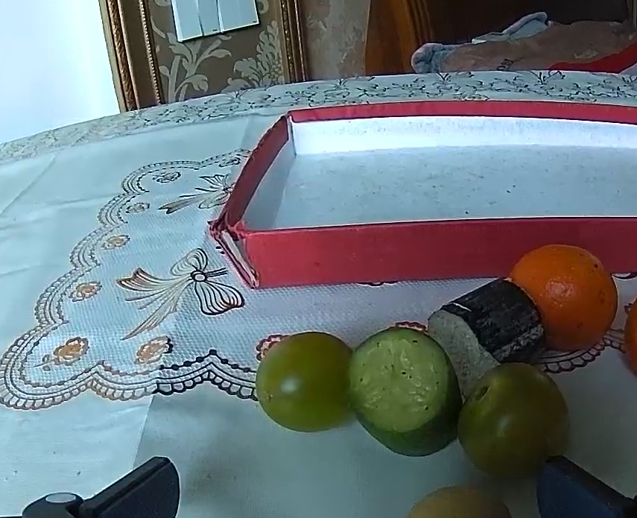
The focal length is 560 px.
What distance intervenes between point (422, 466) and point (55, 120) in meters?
0.880

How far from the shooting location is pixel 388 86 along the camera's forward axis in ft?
2.030

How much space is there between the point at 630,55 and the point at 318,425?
171.3 centimetres

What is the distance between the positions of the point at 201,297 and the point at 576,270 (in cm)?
16.7

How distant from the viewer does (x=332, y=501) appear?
156 mm

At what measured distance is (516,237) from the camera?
0.231 metres

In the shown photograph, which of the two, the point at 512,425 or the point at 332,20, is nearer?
the point at 512,425

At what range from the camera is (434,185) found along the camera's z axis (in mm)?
347

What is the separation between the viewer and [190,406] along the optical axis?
0.198 m

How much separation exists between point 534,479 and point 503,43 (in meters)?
1.296

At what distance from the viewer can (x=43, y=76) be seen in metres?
0.802

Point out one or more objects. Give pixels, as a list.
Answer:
- shallow red tray [510,253]

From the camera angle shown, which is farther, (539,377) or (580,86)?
(580,86)

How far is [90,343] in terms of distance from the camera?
0.791 feet

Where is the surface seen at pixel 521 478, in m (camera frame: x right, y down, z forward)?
(0.061, 0.065, 0.150)

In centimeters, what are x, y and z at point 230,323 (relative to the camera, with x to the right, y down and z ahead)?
(-3.9, 2.8, 24.3)

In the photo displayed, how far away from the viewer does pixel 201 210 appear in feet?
1.157

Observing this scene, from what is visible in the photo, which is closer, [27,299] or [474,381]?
[474,381]
